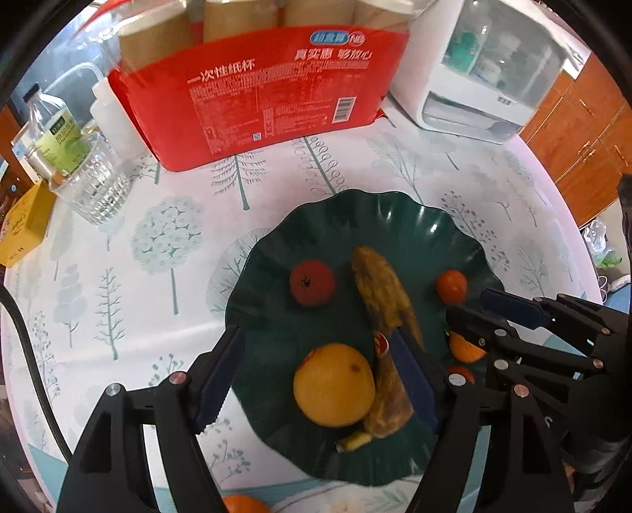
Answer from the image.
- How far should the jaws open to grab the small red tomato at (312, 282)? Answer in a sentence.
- Edge to edge, the small red tomato at (312, 282) spans 0.032 m.
